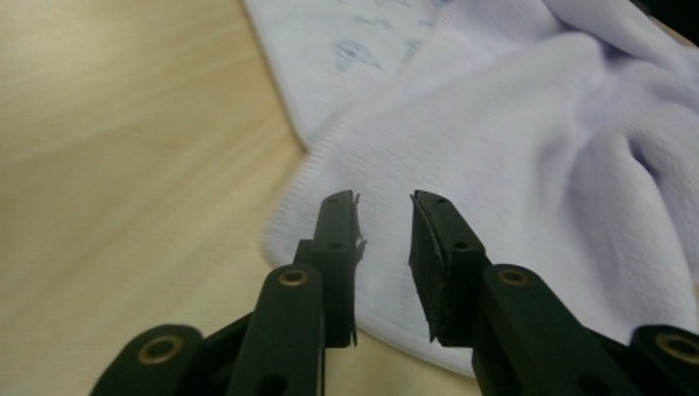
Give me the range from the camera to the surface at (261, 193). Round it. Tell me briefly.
The z-distance from the camera to the surface at (261, 193) is 14 cm.
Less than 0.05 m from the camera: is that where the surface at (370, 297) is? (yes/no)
No
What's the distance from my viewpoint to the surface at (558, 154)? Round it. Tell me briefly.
The surface at (558, 154) is at a depth of 19 cm.
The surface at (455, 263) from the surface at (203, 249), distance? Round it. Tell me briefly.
Going straight from the surface at (455, 263) to the surface at (203, 249) covers 9 cm.
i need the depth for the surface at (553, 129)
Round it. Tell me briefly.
In camera coordinates, the surface at (553, 129) has a depth of 20 cm.
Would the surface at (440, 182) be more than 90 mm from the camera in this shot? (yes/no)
Yes
